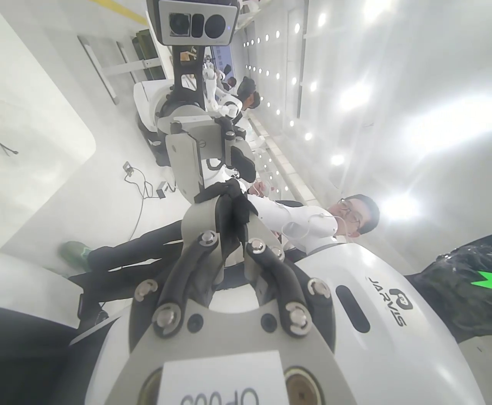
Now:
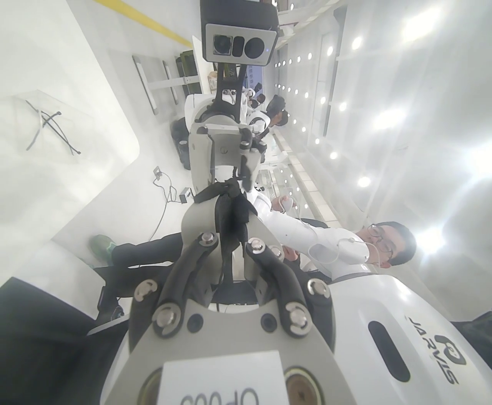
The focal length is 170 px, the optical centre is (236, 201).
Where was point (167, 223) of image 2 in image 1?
[147, 220]
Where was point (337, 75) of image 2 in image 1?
[305, 54]
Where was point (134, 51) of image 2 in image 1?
[80, 31]
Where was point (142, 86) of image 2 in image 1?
[96, 72]
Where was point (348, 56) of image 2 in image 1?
[315, 33]
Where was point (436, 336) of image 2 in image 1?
[390, 290]
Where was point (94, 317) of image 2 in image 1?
[75, 326]
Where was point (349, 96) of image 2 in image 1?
[319, 76]
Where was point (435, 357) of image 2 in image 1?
[389, 307]
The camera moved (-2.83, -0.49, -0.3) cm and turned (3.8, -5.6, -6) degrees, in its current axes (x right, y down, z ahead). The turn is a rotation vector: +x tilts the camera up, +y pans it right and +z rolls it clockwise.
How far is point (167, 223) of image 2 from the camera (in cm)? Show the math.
In image 1: (147, 220)
Lens distortion: small
With the camera's turn undone = (147, 220) rotated by (-3.8, 5.6, 6) degrees = (165, 222)
Parallax in x = 165 − 167 = -2 px, too small to triangulate
Depth ≈ 190.6 cm
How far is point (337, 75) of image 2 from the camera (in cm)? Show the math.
In image 1: (305, 54)
Lens distortion: small
With the camera's turn undone = (305, 54) rotated by (-3.8, 5.6, 6) degrees = (336, 75)
Parallax in x = 336 − 337 = -1 px, too small to triangulate
Depth ≈ 470.5 cm
